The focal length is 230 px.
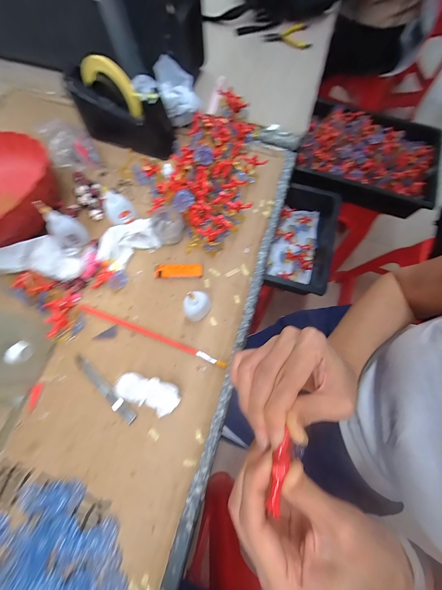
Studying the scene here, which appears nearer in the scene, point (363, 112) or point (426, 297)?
point (426, 297)

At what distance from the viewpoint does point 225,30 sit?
617 millimetres

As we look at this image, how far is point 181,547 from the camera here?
0.310m

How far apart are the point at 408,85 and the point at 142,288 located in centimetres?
202.8

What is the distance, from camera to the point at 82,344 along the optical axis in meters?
0.370

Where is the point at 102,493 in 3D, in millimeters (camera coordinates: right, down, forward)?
(-164, 273, 316)

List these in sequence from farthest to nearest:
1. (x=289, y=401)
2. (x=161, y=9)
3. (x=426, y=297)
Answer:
(x=161, y=9), (x=426, y=297), (x=289, y=401)

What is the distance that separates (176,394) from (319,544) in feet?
0.712

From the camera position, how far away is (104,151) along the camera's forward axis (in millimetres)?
493

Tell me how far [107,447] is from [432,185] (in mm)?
1070

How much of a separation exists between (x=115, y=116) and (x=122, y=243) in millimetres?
249

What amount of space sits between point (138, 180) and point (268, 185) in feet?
0.863

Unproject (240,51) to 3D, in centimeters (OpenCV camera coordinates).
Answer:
(5.5, -70.1, 66.1)

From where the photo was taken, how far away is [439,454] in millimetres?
216

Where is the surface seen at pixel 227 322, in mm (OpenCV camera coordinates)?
(11, 46, 383)

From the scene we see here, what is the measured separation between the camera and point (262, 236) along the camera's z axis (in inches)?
17.14

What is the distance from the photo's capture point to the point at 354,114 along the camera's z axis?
74.0cm

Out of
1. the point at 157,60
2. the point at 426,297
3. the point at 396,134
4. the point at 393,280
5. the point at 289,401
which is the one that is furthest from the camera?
the point at 396,134

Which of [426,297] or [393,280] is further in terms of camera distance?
[393,280]

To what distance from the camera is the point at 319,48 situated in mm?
590

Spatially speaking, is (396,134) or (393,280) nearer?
(393,280)

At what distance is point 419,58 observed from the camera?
3.915ft

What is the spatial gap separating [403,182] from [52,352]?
99.9 centimetres
